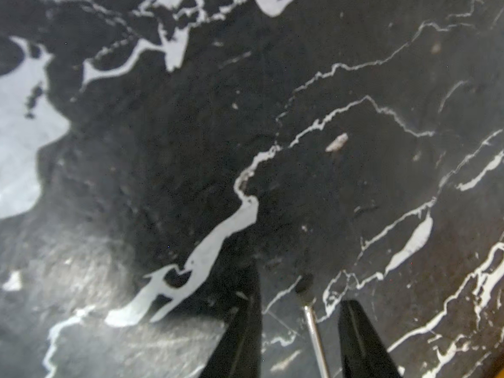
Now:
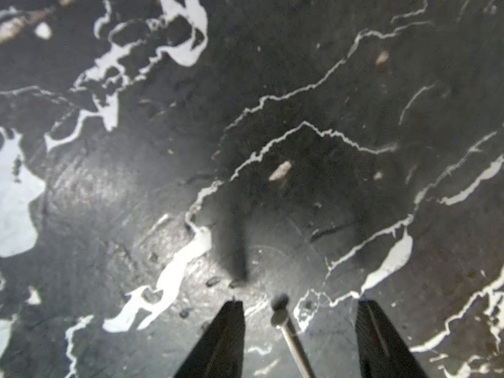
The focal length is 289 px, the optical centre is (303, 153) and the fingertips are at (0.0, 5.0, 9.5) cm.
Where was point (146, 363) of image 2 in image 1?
[147, 367]
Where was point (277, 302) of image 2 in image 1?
[308, 284]
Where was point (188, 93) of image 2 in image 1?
[266, 45]
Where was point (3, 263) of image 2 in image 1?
out of view
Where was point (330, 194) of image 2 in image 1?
[375, 171]
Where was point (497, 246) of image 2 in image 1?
[489, 230]
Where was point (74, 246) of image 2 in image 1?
[89, 211]
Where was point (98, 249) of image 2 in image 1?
[121, 217]
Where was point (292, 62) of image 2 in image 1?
[367, 35]
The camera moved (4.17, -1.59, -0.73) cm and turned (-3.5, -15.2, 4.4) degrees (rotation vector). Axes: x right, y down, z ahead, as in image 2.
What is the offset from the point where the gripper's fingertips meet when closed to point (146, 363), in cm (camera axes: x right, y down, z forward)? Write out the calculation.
Same point in image 1: (147, 367)
Lens distortion: small
With the camera's turn undone = (147, 367) rotated by (3.5, 15.2, -4.4) degrees = (253, 331)
Shift in x = 253 − 146 = 107 px
Pixels from centre = 253 − 303 = -50 px
Depth = (focal length × move right − pixels from centre × move ahead) / shift = (289 × 4.17 − (-50) × (-0.73)) / 107 = (1205.13 − 36.5) / 107 = 1168.63 / 107 = 10.9 cm
Right of the camera ≈ -5.9 cm
Down from the camera ≈ 7.5 cm
Offset = (right, down, depth) − fingertips = (-5.9, 7.5, 10.9) − (0.0, 5.0, 9.5) = (-5.9, 2.5, 1.4) cm
Between the fingers? no
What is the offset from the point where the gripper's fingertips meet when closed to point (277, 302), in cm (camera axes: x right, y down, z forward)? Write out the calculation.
Same point in image 1: (308, 284)
Lens distortion: small
With the camera's turn undone = (308, 284) rotated by (3.5, 15.2, -4.4) degrees = (395, 265)
Shift in x = 395 − 277 = 118 px
Pixels from centre = 395 − 303 = 92 px
Depth = (focal length × move right − pixels from centre × move ahead) / shift = (289 × 4.17 − 92 × (-0.73)) / 118 = (1205.13 − (-67.16)) / 118 = 1272.29 / 118 = 10.8 cm
Right of the camera ≈ -1.0 cm
Down from the camera ≈ 5.2 cm
Offset = (right, down, depth) − fingertips = (-1.0, 5.2, 10.8) − (0.0, 5.0, 9.5) = (-1.0, 0.2, 1.3) cm
Between the fingers? maybe
